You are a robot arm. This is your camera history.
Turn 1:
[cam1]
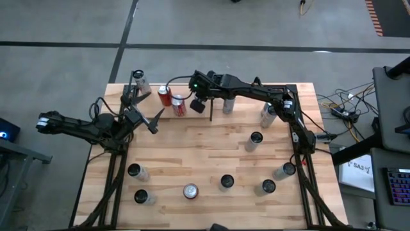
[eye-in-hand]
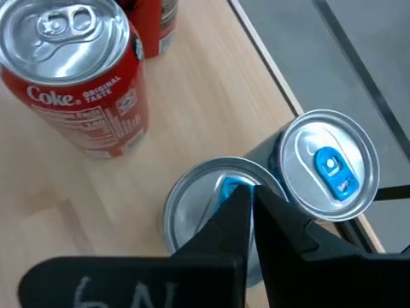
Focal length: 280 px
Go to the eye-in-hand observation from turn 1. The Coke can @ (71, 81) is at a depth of 0.122 m.
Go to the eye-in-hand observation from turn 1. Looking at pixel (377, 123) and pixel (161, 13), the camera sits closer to pixel (161, 13).
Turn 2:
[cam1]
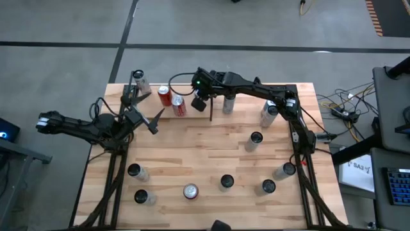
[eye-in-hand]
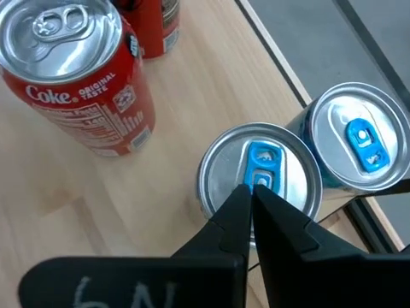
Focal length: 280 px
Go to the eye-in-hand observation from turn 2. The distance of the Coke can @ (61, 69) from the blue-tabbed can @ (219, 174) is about 0.082 m.
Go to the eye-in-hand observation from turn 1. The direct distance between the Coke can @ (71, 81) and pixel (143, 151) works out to 0.125 m.
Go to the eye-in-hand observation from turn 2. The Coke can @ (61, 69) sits 0.124 m from the camera.
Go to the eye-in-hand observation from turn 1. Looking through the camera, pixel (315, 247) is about 0.059 m away.
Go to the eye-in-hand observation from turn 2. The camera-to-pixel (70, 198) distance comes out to 0.273 m.
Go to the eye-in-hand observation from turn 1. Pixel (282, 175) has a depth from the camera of 0.116 m.
